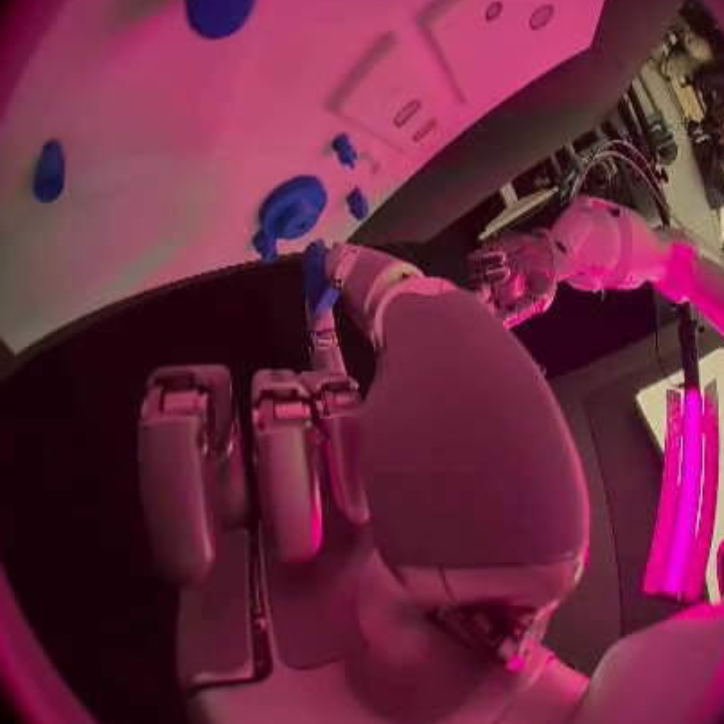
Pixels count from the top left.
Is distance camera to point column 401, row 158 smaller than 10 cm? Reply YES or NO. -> NO.
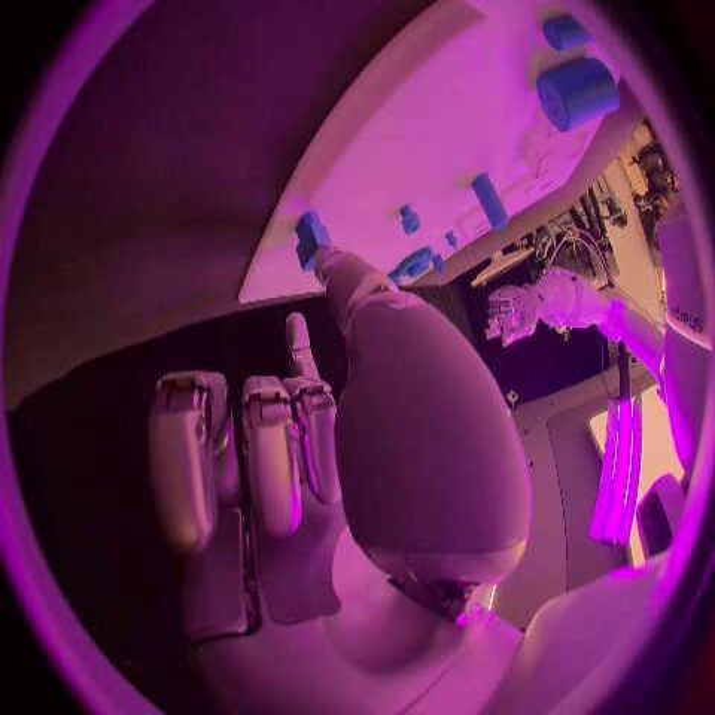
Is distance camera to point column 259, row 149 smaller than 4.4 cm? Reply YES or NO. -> NO.
